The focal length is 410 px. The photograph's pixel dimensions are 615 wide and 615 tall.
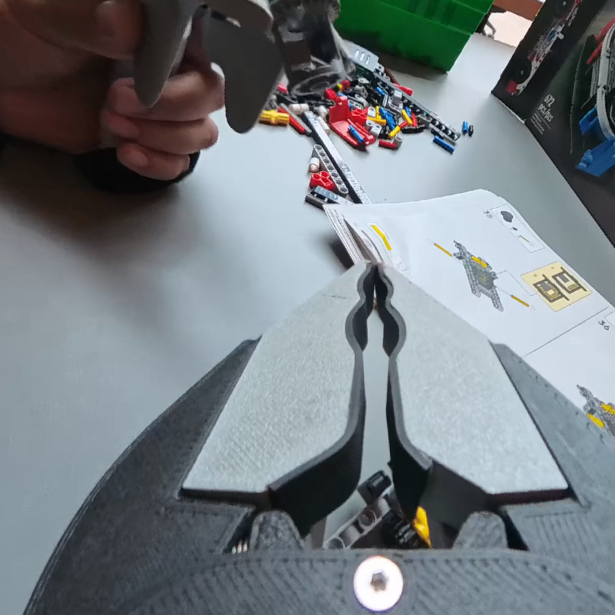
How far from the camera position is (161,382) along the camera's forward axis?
7.58 inches

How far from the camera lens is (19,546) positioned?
151mm

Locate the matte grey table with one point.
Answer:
[112, 318]

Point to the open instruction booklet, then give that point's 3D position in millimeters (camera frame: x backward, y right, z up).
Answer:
(521, 292), at (-283, 164, 12)

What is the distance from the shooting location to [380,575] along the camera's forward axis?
51 millimetres

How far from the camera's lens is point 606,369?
0.817 feet

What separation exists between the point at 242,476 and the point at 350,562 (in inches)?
0.95

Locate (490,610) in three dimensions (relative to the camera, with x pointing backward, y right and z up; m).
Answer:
(-0.045, 0.022, -0.035)

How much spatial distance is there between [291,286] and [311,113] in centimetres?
18.5

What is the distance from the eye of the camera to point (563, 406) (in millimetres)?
72

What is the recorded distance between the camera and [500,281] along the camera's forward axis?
28.5cm

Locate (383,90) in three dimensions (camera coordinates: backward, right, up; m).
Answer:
(-0.409, 0.083, 0.224)

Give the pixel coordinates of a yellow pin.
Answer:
[422, 526]

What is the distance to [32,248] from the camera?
219 millimetres

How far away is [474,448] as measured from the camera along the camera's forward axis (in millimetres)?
67
